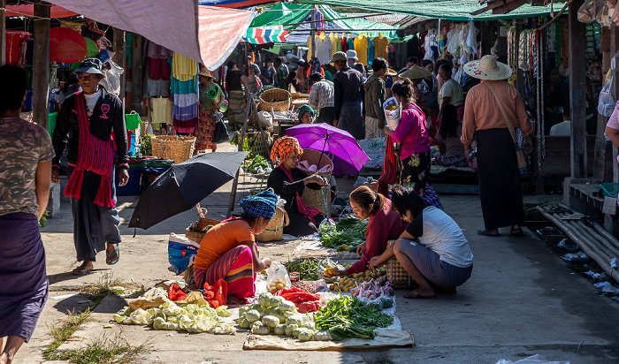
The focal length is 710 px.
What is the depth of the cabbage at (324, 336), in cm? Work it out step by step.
Edges: (313, 338), (332, 338)
Actual span ≈ 12.8 cm
Span in the image = 332 - 313 = 19 px
Depth = focal length * actual span / span in the image = 710 * 12.8 / 19 = 478.3 cm
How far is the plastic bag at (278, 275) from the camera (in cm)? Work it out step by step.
Edges: (274, 260), (274, 293)
Actual span ≈ 26.1 cm
Span in the image = 293 - 260 = 33 px
Depth = focal length * actual span / span in the image = 710 * 26.1 / 33 = 561.5 cm
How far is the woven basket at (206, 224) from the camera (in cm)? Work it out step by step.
Edges: (196, 222), (220, 222)
Actual span ≈ 20.7 cm
Span in the image = 220 - 196 = 24 px
Depth = focal length * actual span / span in the image = 710 * 20.7 / 24 = 612.4 cm
